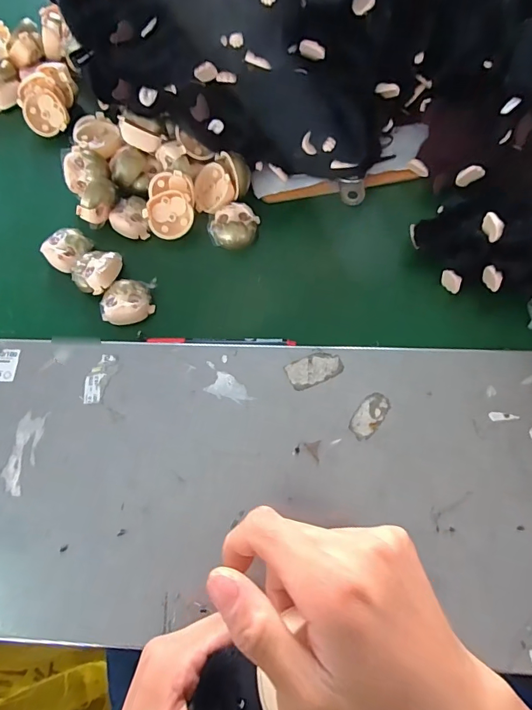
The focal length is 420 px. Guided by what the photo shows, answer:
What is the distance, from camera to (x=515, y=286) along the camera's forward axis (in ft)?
1.255

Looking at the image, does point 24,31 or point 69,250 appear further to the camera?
point 24,31

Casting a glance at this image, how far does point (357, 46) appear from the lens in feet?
1.279

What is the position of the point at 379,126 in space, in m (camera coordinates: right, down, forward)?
(0.116, -0.232, 0.422)

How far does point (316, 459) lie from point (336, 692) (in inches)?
7.31

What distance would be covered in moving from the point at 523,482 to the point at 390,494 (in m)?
0.105

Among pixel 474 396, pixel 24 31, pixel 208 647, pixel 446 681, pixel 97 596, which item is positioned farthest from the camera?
pixel 24 31

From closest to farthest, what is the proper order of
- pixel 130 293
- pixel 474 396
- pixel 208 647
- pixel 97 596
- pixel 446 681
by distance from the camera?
pixel 446 681
pixel 208 647
pixel 97 596
pixel 474 396
pixel 130 293

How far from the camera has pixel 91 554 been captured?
327 mm

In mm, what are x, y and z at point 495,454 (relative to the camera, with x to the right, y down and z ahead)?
(186, 81, 337)

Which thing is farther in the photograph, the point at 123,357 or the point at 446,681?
the point at 123,357

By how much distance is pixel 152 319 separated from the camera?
434 millimetres

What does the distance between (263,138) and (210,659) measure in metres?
0.454

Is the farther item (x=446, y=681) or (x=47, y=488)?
(x=47, y=488)

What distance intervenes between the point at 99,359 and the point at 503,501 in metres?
0.363

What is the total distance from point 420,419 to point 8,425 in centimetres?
35.4

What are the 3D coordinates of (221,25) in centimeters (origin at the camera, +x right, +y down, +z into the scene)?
(-4.0, -30.0, 37.9)

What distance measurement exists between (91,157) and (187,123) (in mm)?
113

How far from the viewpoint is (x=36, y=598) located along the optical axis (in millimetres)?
316

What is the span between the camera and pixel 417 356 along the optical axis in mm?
365

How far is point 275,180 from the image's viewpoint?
463 mm

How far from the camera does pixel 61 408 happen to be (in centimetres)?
36.7

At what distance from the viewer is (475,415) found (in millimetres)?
348
